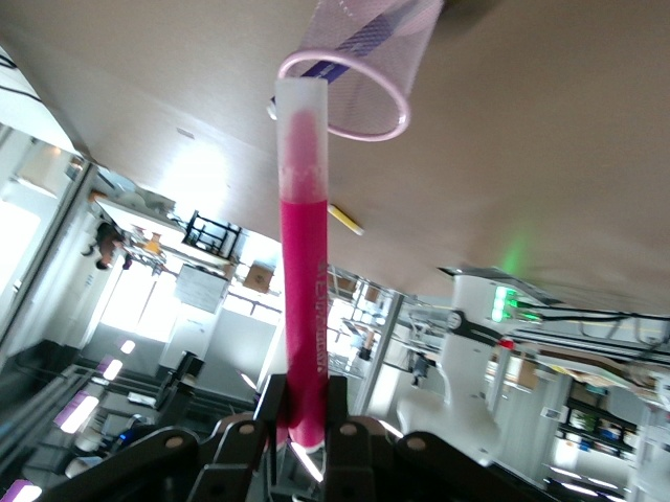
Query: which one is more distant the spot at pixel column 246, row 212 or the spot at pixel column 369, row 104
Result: the spot at pixel column 246, row 212
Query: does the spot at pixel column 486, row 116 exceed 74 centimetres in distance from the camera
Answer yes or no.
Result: no
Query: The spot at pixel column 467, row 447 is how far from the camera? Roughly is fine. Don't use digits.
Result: eighty-eight centimetres
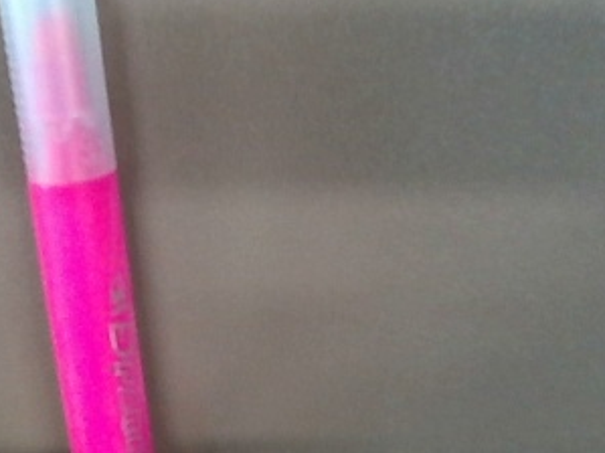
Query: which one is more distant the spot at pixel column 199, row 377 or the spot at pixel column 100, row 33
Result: the spot at pixel column 199, row 377
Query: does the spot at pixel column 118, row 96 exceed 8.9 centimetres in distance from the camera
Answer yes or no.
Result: yes
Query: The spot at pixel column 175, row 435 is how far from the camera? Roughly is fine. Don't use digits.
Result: fifteen centimetres
